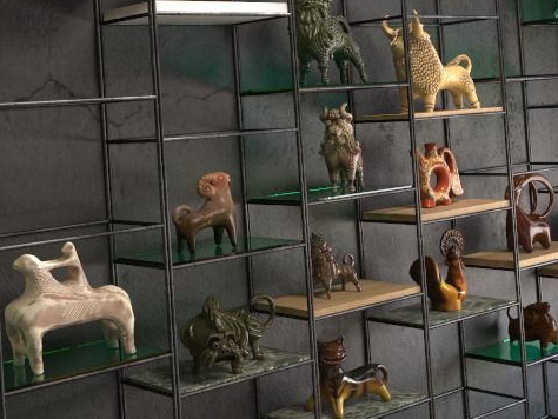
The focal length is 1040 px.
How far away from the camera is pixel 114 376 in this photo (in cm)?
297

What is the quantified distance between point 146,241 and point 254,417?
0.69 m

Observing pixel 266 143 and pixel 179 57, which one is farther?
pixel 266 143

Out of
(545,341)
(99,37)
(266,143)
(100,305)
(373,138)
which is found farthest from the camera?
(545,341)

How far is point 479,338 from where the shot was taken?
4059mm

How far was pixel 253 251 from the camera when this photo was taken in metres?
2.95

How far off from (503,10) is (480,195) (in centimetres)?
75

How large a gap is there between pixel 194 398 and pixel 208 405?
0.06 meters

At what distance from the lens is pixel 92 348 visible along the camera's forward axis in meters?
2.83

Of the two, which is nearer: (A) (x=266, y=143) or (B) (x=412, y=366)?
(A) (x=266, y=143)

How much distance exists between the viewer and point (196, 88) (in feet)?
10.3

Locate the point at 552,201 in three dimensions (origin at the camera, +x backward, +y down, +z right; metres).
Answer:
(-4.04, -0.03, 1.04)

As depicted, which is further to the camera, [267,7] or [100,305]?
[267,7]

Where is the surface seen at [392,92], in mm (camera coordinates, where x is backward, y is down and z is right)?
(-3711, -417, 404)

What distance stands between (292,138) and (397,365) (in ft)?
3.03

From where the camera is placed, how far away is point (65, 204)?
2842mm

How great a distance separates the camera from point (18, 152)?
8.99 ft

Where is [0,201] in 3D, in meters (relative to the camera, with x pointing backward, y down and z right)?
(-2.71, -0.02, -0.73)

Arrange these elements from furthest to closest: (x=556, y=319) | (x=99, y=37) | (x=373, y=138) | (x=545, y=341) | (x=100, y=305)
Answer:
1. (x=556, y=319)
2. (x=545, y=341)
3. (x=373, y=138)
4. (x=99, y=37)
5. (x=100, y=305)

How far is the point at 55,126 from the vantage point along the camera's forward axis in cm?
281

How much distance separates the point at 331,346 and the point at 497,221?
1160 millimetres

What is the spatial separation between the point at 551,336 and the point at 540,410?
0.48m

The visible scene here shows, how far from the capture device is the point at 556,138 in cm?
438
